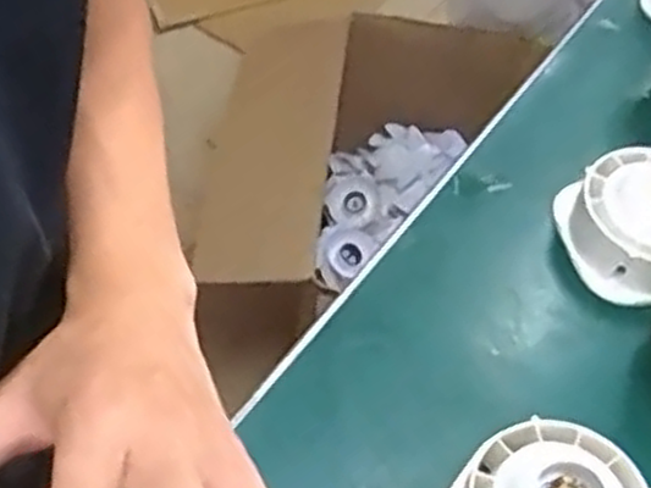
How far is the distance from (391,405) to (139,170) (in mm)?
390

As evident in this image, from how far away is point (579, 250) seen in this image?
83.2cm

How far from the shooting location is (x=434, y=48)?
1.683m

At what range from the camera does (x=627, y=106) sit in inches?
39.32

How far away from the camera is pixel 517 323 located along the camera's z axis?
79.2 cm

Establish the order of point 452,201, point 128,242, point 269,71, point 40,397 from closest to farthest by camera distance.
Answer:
1. point 40,397
2. point 128,242
3. point 452,201
4. point 269,71

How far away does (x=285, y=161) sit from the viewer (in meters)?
1.798

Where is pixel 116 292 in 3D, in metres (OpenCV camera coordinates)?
(-0.081, 0.019, 0.350)

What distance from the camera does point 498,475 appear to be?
637 millimetres

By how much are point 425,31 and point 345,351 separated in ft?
3.263

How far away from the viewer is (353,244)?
157.0 cm

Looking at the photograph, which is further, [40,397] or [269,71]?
[269,71]

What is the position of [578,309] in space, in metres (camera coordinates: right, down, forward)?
(0.223, 0.061, 0.822)

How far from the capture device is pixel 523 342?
0.782 meters

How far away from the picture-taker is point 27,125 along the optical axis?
29.1 centimetres

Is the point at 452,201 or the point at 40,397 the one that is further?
the point at 452,201

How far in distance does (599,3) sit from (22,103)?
92.9cm

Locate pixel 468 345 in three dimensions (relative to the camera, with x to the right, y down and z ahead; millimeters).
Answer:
(120, 89, 774)

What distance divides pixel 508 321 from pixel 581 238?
0.340ft

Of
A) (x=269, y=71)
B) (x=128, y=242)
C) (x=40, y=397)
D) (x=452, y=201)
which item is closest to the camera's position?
(x=40, y=397)

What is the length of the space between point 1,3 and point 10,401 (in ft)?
0.435

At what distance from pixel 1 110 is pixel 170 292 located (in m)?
0.111
